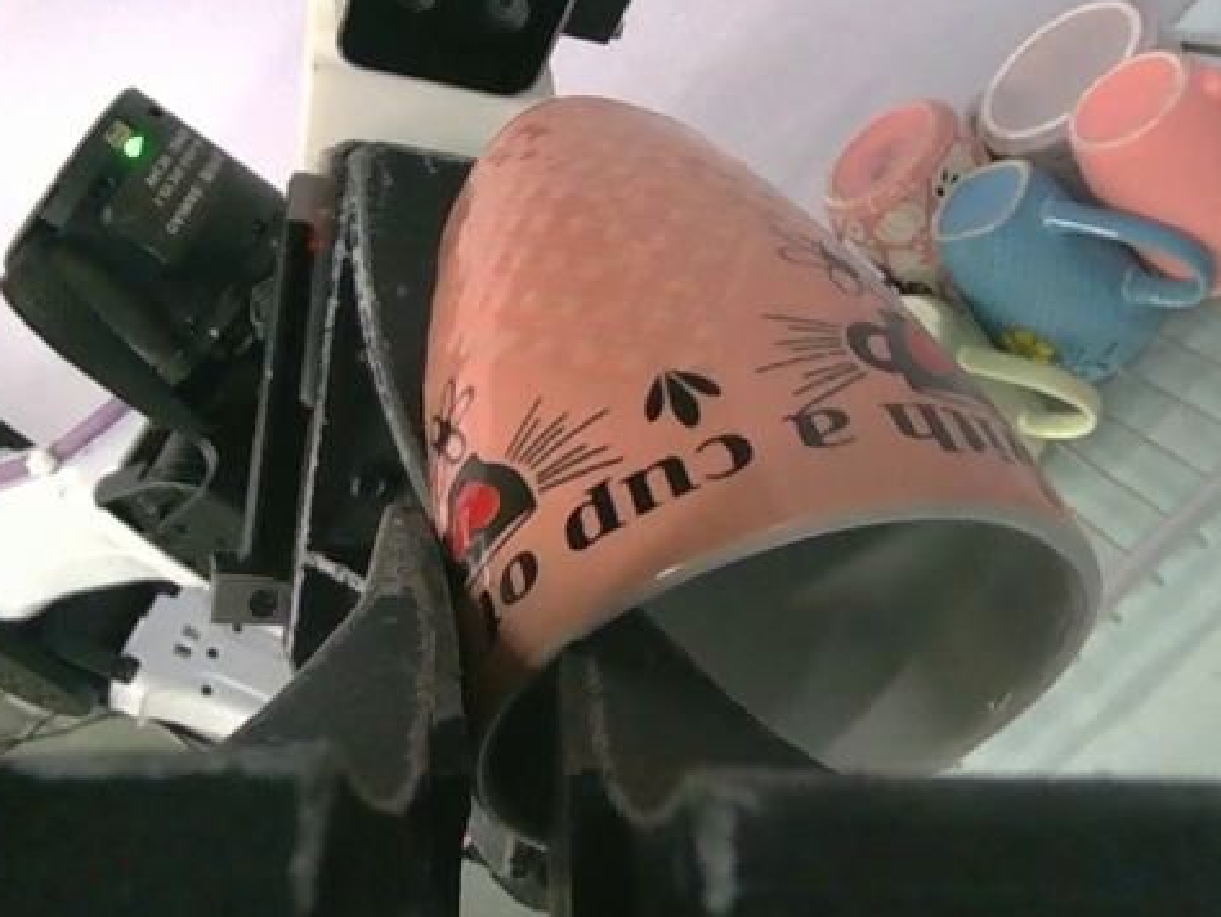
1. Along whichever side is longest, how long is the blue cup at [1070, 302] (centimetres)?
Best guess, 12.2 cm.
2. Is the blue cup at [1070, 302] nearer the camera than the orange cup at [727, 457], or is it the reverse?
The orange cup is the nearer one.
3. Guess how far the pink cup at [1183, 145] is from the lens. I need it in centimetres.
About 48.6 cm from the camera.
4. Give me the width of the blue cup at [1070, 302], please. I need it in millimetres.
About 81 mm, judging by the image.
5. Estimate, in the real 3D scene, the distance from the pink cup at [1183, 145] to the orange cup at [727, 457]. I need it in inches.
That's roughly 19.0 in.
